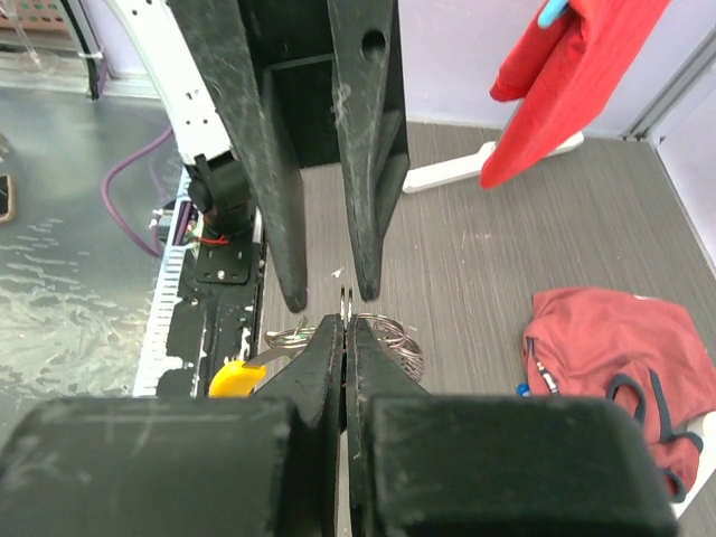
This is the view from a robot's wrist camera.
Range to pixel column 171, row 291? 56.9cm.
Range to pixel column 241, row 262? 59.3cm.
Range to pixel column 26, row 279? 55.2cm.
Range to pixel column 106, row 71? 73.1cm.
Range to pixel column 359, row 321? 13.7cm.
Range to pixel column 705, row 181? 73.6cm.
